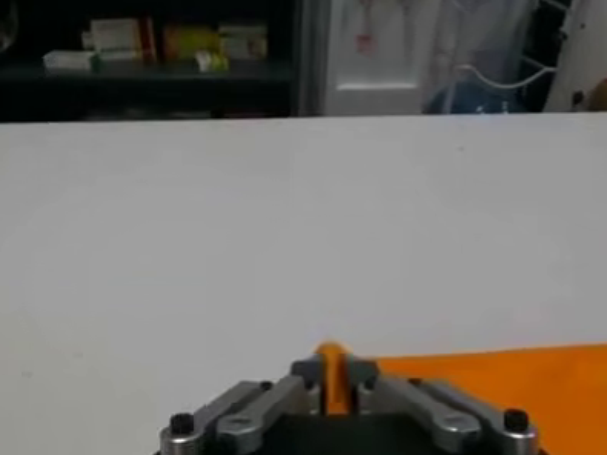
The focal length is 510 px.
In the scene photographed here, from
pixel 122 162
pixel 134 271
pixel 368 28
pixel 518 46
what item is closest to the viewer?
pixel 134 271

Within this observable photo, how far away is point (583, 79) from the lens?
1886 mm

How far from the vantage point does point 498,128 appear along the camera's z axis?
0.450 meters

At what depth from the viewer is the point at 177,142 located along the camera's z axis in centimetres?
40.7

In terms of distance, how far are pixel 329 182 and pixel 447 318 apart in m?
0.143

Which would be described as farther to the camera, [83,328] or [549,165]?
[549,165]

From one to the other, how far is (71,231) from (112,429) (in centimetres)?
14.8

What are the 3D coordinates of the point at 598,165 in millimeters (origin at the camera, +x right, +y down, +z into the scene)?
(234, -49, 402)

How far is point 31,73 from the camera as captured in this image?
1405 millimetres

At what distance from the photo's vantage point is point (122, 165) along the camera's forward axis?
375mm

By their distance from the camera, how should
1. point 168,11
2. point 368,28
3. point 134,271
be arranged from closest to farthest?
point 134,271 < point 368,28 < point 168,11

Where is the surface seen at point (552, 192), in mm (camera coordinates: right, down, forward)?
(179, -25, 365)

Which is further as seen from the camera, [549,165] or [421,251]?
[549,165]

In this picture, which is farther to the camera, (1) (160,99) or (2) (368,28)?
(1) (160,99)

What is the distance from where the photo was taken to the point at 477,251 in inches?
12.06

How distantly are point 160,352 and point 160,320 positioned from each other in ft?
0.068

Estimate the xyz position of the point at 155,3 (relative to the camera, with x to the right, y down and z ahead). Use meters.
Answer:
(-0.446, -0.673, 1.558)

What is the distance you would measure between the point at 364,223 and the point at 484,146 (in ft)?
0.523

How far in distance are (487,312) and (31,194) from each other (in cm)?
29.8

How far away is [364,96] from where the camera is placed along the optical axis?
144.8 cm

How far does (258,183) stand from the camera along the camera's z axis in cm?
36.0

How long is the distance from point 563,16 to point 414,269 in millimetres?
1571

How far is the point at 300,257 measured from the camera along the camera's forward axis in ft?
0.973
